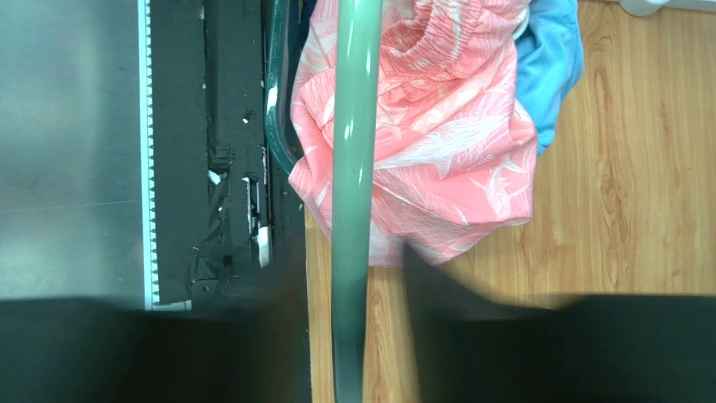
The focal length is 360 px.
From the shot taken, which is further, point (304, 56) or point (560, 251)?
point (560, 251)

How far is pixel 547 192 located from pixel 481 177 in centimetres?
18.3

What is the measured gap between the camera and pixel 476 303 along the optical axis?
0.076 m

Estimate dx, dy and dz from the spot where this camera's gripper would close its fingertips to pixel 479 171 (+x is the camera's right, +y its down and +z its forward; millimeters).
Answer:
(100, -40, 136)

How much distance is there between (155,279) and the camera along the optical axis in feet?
1.227

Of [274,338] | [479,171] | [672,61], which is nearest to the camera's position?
[274,338]

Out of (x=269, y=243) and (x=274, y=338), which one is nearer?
(x=274, y=338)

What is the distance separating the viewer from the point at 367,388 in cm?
39.5

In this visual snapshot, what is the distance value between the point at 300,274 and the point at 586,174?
0.436m

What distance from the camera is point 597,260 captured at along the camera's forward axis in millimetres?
425

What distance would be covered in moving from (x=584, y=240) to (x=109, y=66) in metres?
0.564

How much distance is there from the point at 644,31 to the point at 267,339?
57.5 centimetres

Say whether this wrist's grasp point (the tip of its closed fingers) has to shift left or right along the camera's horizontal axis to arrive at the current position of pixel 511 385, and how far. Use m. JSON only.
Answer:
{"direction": "right", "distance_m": 0.019}

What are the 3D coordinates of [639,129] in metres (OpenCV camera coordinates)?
(0.349, -0.086, 0.435)

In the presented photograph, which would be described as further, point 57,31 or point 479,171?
point 57,31

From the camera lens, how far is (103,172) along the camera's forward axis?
37.1 centimetres

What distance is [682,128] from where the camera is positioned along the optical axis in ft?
1.446

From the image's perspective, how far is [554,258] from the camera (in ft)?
1.378

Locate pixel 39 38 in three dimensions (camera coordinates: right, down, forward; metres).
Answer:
(-0.324, -0.167, 0.369)

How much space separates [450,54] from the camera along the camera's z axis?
27.1 cm

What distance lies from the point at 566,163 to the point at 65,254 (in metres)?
0.561

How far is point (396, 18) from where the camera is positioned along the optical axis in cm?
27.5

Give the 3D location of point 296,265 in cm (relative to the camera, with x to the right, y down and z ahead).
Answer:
(-1.7, 1.9, 10.6)

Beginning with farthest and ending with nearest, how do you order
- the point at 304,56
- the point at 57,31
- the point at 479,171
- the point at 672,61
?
1. the point at 672,61
2. the point at 57,31
3. the point at 304,56
4. the point at 479,171

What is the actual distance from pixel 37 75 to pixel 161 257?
226 millimetres

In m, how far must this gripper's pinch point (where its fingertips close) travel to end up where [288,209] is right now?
0.257

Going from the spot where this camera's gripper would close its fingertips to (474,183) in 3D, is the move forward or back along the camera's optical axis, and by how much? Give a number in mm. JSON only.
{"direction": "forward", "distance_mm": 137}
